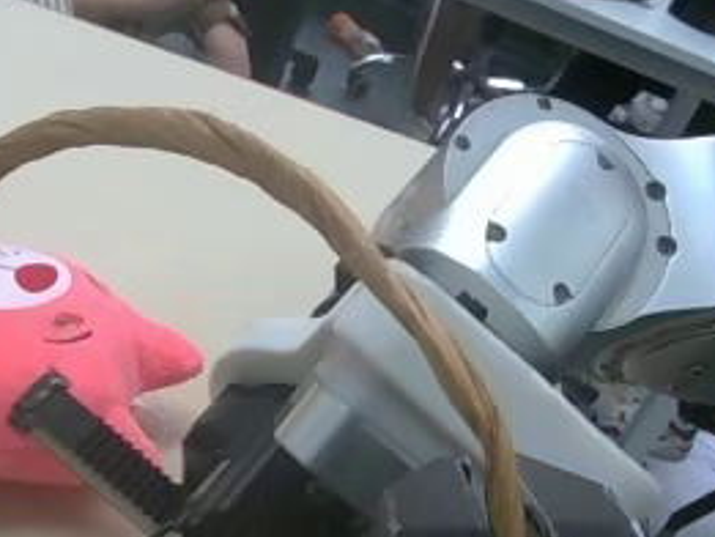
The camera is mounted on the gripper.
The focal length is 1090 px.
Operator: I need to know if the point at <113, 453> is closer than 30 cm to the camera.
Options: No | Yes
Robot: Yes
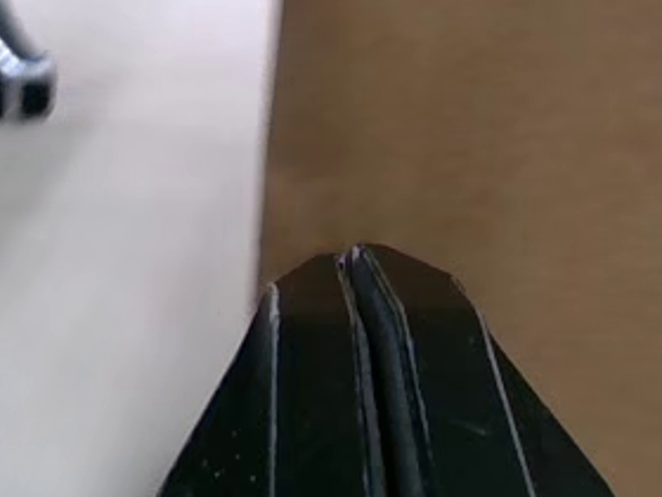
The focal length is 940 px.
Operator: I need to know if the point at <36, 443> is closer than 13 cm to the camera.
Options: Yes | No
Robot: No
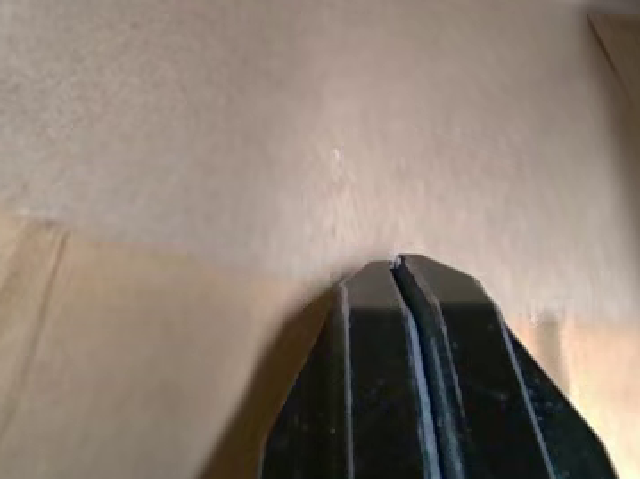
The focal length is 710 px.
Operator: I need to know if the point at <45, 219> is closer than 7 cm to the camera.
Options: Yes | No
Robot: No
